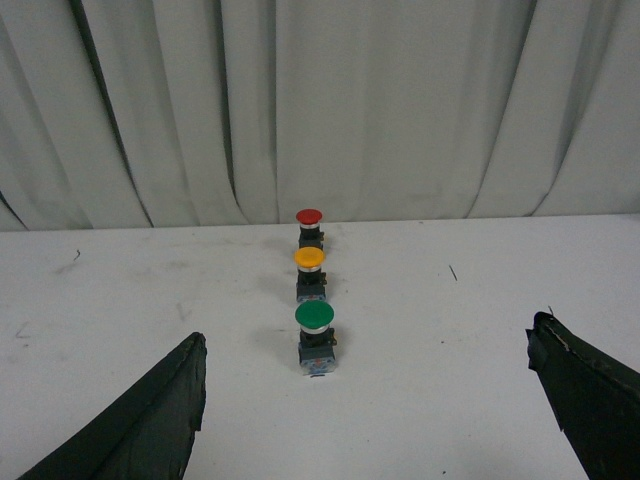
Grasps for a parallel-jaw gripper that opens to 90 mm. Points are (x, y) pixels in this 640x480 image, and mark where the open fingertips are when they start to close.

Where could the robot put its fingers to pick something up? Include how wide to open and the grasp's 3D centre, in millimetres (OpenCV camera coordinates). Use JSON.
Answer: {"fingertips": [[287, 335], [345, 333]], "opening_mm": 59, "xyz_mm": [-5, 92, 406]}

